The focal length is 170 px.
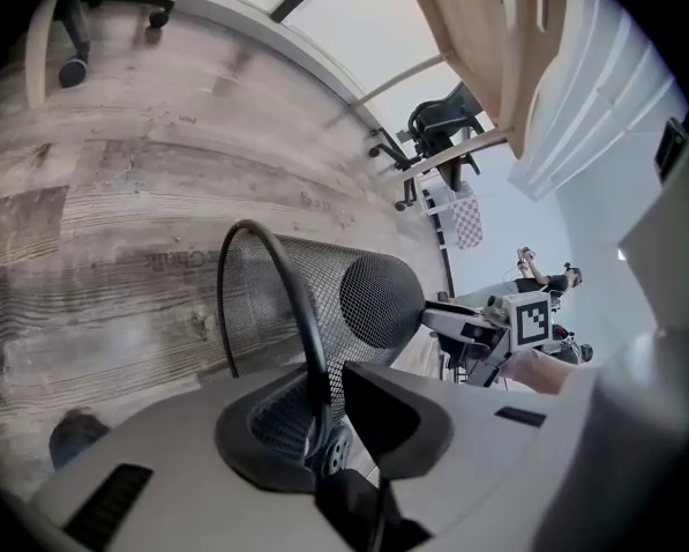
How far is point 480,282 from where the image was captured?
2.794m

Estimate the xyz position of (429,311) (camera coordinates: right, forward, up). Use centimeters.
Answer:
(12.8, 24.6, -5.2)

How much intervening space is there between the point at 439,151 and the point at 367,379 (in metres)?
1.214

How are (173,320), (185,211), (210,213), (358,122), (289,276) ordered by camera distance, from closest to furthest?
(289,276) → (173,320) → (185,211) → (210,213) → (358,122)

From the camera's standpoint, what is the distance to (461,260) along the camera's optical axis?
115.25 inches

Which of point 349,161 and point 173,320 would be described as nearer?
point 173,320

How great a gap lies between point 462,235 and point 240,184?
2.973m

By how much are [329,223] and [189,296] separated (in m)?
0.400

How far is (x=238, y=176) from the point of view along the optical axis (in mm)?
290

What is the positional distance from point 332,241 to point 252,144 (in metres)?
0.330

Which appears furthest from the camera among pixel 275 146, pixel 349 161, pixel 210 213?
pixel 349 161

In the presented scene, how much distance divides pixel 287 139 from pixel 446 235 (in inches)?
134.34

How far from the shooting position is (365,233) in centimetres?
68.0

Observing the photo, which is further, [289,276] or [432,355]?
[432,355]

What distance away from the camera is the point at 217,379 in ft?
0.691

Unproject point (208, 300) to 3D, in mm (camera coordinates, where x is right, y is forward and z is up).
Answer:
(-212, 226, -38)

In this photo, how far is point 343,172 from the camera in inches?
24.87

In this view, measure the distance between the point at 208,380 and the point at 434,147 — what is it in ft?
4.437

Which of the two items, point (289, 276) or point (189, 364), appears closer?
point (289, 276)

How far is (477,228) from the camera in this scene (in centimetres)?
226.7

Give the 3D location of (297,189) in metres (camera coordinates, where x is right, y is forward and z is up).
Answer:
(-0.121, 0.419, 0.226)

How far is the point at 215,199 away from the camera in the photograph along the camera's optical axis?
0.251 metres

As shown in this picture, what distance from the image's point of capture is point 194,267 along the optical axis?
8.45 inches
